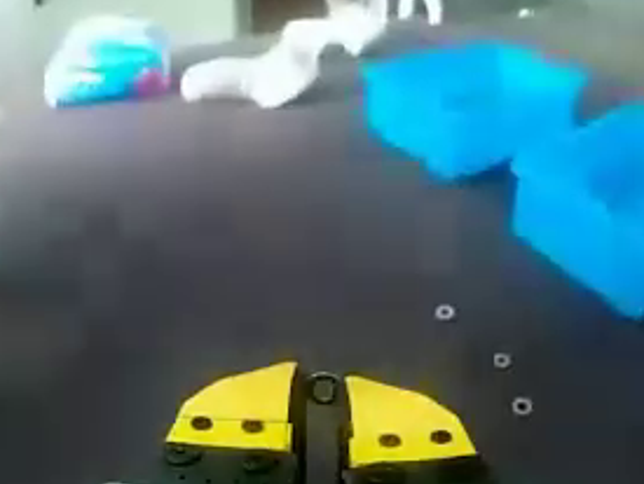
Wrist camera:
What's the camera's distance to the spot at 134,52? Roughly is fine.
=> around 46cm
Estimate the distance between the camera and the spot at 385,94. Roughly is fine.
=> around 37cm
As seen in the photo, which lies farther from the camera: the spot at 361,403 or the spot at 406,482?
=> the spot at 361,403
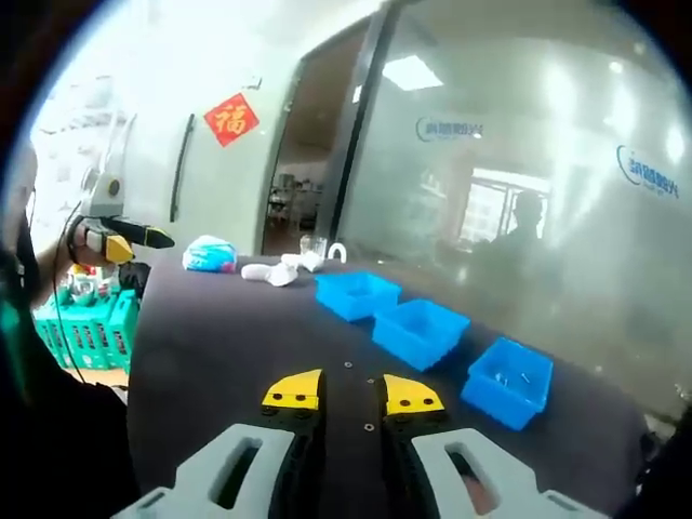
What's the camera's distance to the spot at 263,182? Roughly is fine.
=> around 153cm
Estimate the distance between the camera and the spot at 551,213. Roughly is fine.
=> around 39cm
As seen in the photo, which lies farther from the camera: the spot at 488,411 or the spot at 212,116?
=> the spot at 212,116
